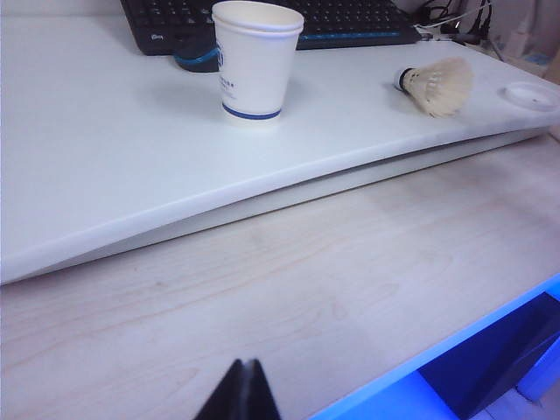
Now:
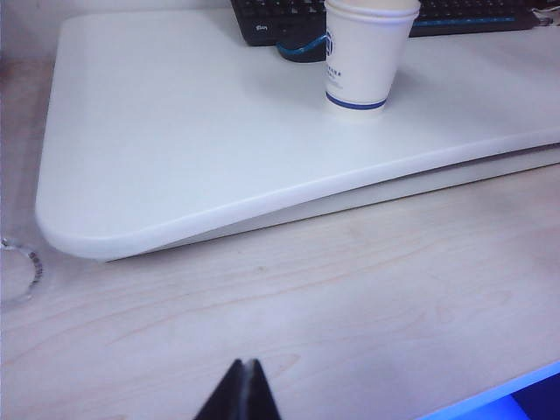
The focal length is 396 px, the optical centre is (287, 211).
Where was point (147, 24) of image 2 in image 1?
[30, 31]
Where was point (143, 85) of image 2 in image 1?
[22, 95]
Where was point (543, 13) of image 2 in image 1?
[425, 29]
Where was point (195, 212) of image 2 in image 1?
[78, 230]
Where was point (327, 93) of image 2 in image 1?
[223, 103]
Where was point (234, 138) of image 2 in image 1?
[125, 150]
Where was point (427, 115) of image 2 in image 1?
[320, 125]
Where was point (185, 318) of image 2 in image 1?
[74, 344]
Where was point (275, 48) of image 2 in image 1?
[172, 57]
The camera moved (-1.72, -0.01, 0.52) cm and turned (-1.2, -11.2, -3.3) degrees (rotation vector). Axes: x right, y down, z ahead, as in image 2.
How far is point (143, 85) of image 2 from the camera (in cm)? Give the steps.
Same point in image 1: (22, 95)
Lens distortion: small
Corrected for the turn = (22, 95) rotated by (1.2, 11.2, 3.3) degrees = (127, 86)
Disparity in x = 127 − 143 = -16 px
Pixels from centre = 127 − 287 = -160 px
Depth = (focal length × move right − pixels from centre × move ahead) / disparity = (396 × (-1.72) − (-160) × 0.52) / (-16) = (-681.12 − (-83.2)) / (-16) = -597.92 / (-16) = 37.4 cm
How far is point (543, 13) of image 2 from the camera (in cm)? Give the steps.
Same point in image 1: (425, 29)
Lens distortion: small
Corrected for the turn = (425, 29) rotated by (1.2, 11.2, 3.3) degrees = (534, 12)
Disparity in x = 534 − 543 = -9 px, too small to triangulate
Depth by eye ≈ 61.4 cm
